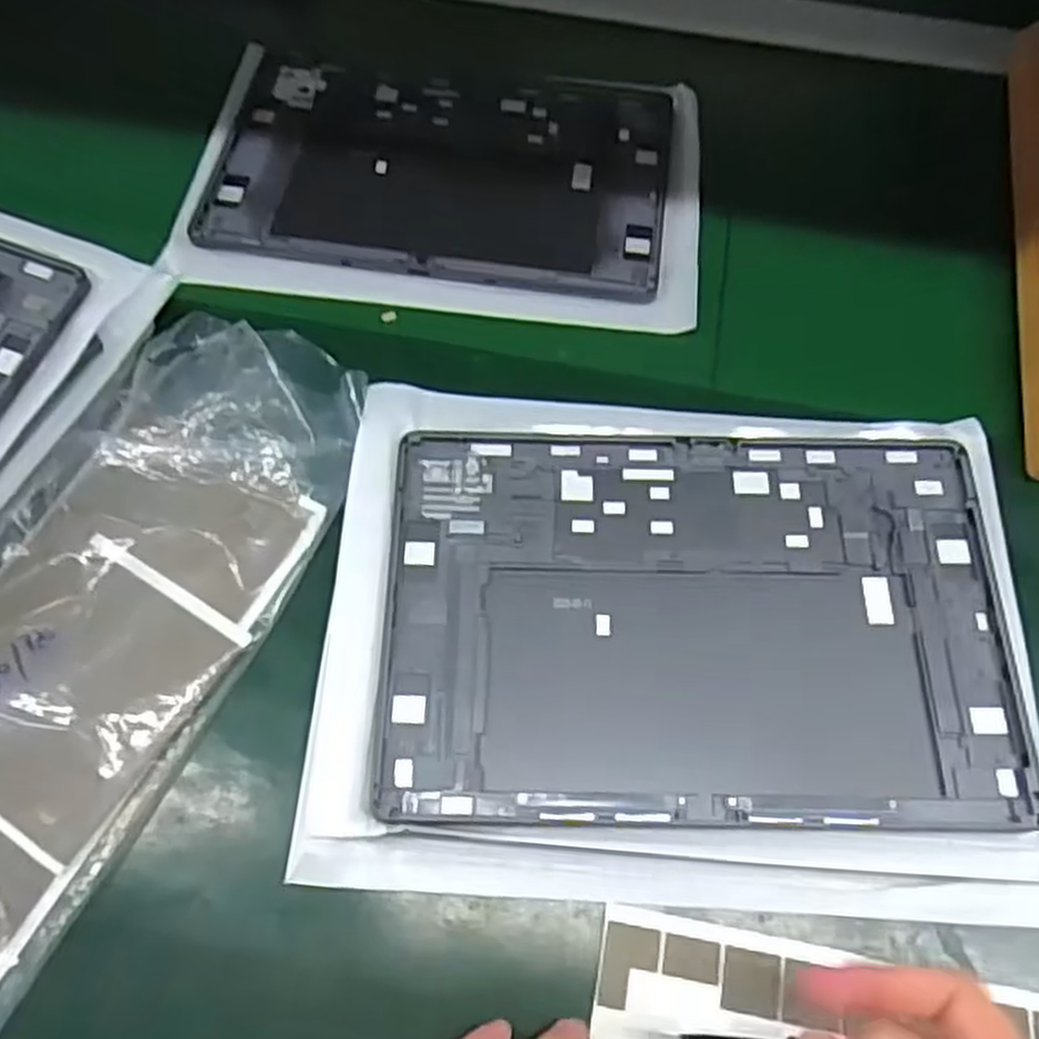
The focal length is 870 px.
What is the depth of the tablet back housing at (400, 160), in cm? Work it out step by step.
Endpoints: (218, 157), (666, 201)
Physical size: about 26.2 cm
Size in pixels = sqrt((666 - 218)^2 + (201 - 157)^2) = 450 px
Distance from the camera = focal length * physical size / size in pixels = 870 * 26.2 / 450 = 50.7 cm
